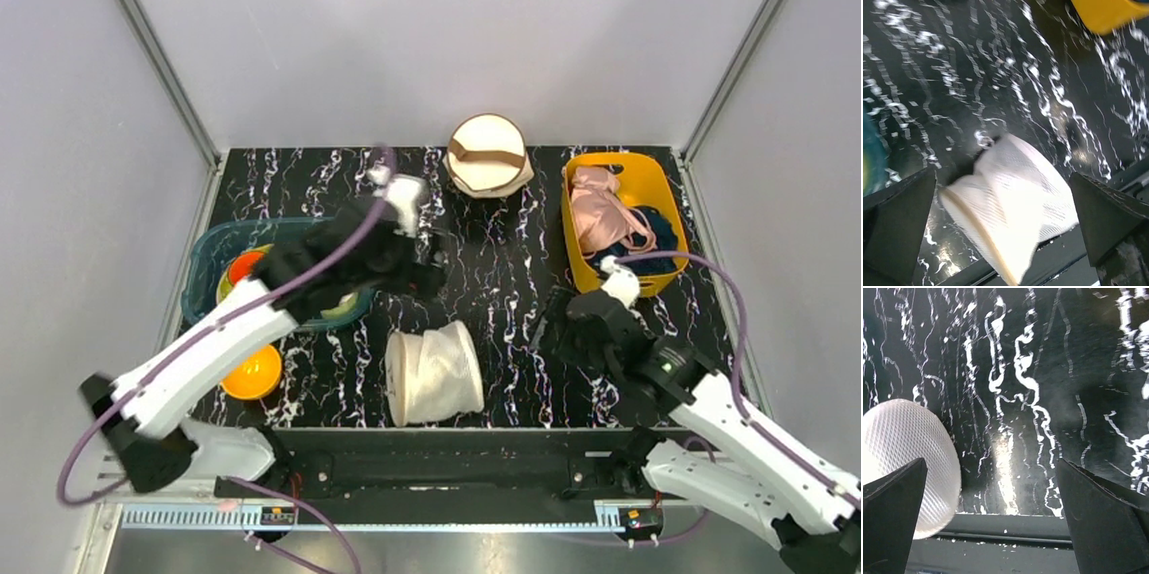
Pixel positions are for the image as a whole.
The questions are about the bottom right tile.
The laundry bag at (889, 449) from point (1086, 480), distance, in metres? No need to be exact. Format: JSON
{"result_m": 0.20}
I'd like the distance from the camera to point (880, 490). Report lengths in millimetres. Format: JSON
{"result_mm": 89}
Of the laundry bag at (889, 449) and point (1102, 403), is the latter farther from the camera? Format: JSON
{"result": true}
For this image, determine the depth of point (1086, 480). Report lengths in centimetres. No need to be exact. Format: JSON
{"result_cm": 10}
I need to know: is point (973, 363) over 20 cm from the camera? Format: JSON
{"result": true}
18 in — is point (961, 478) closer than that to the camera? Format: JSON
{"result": true}
